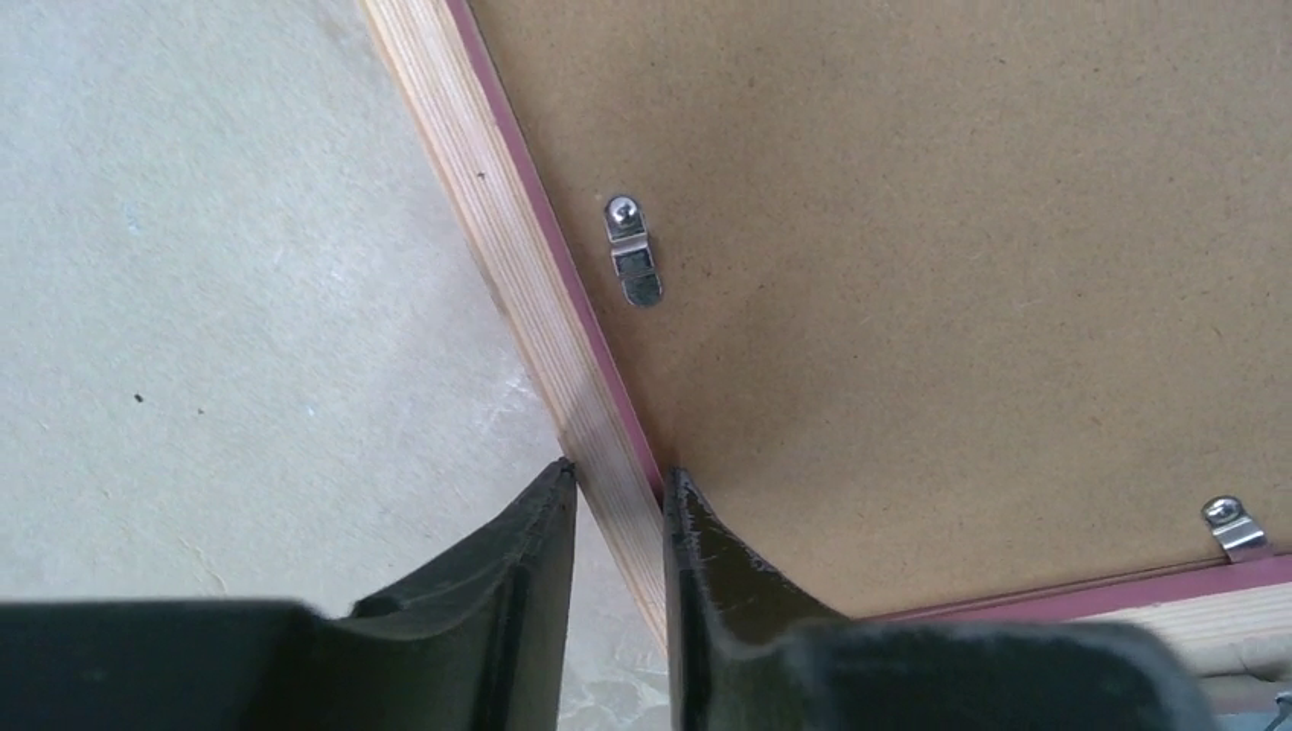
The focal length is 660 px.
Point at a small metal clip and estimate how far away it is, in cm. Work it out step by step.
Pixel: (625, 221)
Endpoints: (617, 195), (645, 306)
Apparent size = √((645 − 617)² + (306 − 195)²) = 114 px
Physical size ≈ 2.3 cm
Distance = focal length × physical size / apparent size = 660 × 2.3 / 114 = 13.3 cm
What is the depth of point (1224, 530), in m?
0.155
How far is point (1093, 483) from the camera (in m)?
0.152
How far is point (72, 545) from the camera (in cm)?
20.1
